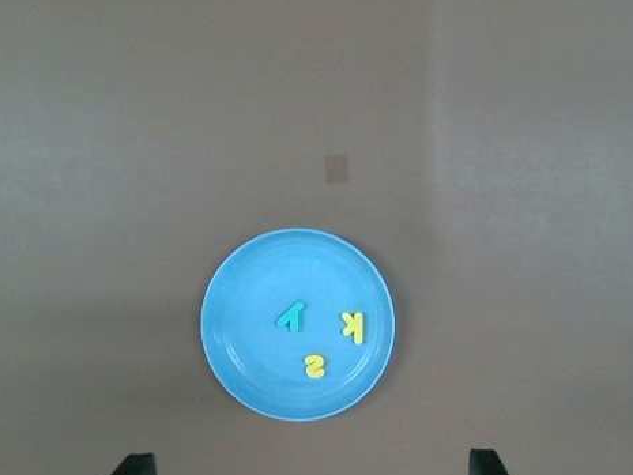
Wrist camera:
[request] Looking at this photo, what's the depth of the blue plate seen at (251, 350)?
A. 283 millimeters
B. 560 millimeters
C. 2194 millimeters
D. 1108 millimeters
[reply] B
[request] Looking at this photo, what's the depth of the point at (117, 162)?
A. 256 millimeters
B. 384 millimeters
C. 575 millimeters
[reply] C
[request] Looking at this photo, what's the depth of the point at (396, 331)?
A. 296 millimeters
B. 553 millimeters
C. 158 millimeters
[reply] B
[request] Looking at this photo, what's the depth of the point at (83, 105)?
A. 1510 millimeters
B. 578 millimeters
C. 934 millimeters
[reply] B
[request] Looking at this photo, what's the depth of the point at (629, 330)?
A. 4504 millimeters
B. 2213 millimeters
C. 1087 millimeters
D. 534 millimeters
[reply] D
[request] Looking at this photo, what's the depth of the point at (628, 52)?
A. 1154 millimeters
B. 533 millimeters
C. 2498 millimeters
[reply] B
